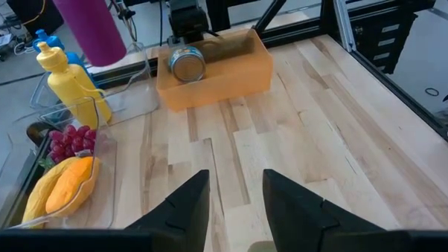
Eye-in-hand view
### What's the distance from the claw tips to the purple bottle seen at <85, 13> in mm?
Approximately 382 millimetres.

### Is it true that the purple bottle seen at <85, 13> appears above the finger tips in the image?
Yes.

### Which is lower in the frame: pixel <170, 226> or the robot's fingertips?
Pixel <170, 226>.

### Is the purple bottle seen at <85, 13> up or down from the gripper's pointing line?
Up.

